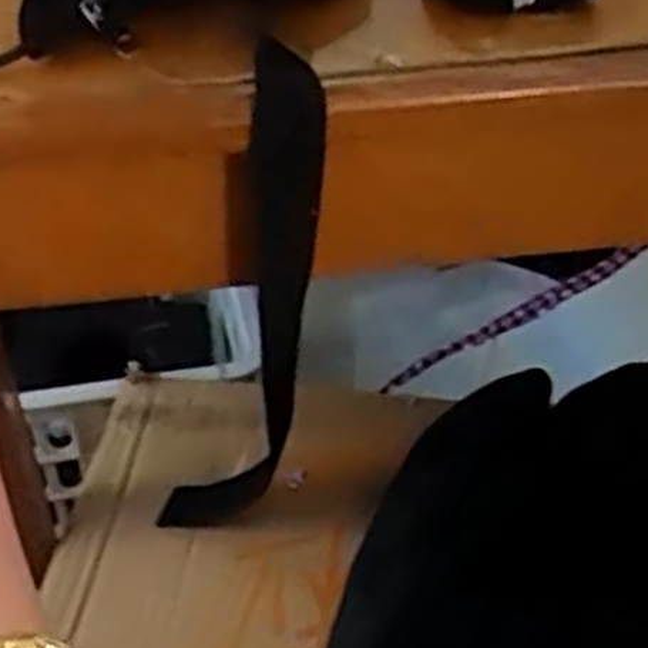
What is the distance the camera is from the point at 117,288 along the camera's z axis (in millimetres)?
556

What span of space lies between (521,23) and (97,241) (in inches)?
8.46

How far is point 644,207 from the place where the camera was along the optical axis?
1.825 ft

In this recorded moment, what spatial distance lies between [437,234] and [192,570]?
0.242m

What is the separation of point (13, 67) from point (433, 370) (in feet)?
1.998

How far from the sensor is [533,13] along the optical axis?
513 mm

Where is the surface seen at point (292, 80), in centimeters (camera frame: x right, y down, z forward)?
(-1.3, -10.1, 48.6)

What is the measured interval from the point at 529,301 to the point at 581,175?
21.00 inches

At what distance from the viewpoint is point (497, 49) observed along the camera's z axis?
50.2 cm

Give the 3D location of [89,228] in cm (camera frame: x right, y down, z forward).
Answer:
(-10.7, -4.3, 52.8)

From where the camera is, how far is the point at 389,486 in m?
0.647

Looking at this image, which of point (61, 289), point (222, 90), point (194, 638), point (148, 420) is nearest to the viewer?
point (222, 90)

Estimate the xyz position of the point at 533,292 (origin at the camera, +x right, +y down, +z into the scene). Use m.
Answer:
(0.201, -0.030, 1.090)

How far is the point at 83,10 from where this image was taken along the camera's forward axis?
1.657 ft

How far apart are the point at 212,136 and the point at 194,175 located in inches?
1.02

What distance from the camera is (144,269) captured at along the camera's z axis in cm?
55.0

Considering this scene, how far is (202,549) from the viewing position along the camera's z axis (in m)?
0.652

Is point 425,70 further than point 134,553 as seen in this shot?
No

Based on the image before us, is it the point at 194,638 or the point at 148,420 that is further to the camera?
the point at 148,420

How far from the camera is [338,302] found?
118.6cm

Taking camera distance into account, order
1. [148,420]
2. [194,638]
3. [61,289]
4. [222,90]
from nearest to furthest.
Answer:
1. [222,90]
2. [61,289]
3. [194,638]
4. [148,420]
